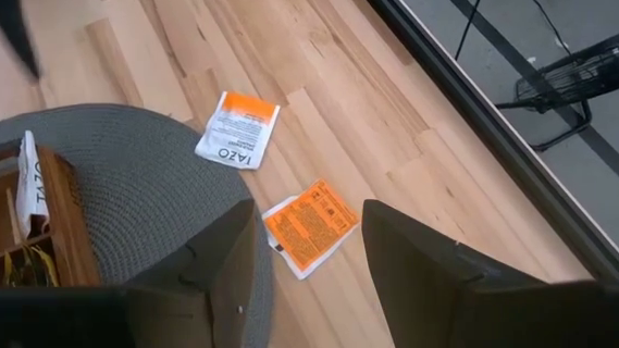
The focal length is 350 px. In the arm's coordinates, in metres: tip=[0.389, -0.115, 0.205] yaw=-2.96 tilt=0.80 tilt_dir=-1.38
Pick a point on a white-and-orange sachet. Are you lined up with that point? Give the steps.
White-and-orange sachet: at (238, 129)
Where the gripper would land if it went straight down: (293, 283)
Gap right in the image ≈ -0.053 m
Gap up in the image ≈ 0.142 m
Image right, in the arm's axes = (cos(yaw), sin(yaw)) = (cos(-2.96), sin(-2.96)) = (-0.984, -0.181)
Image up, in the arm's axes = (-sin(yaw), cos(yaw)) = (0.181, -0.984)
Move = gap right * image right + gap up * image up = -0.053 * (-0.984, -0.181) + 0.142 * (0.181, -0.984) = (0.078, -0.130) m
Target = tip + move = (0.389, -0.115) + (0.078, -0.130) = (0.467, -0.245) m
Distance to move = sqrt(0.078^2 + (-0.130)^2) = 0.152 m
Lined up (within 0.02 m)? 0.152 >= 0.02, so no
